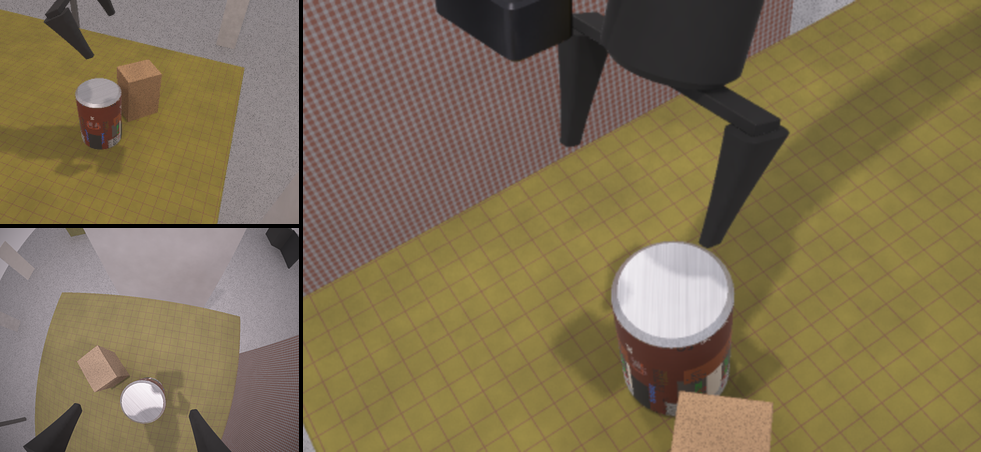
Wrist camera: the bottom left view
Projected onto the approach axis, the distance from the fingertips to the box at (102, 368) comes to 13 cm.
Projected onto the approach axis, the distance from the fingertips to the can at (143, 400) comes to 9 cm.
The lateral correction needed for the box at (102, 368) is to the left.
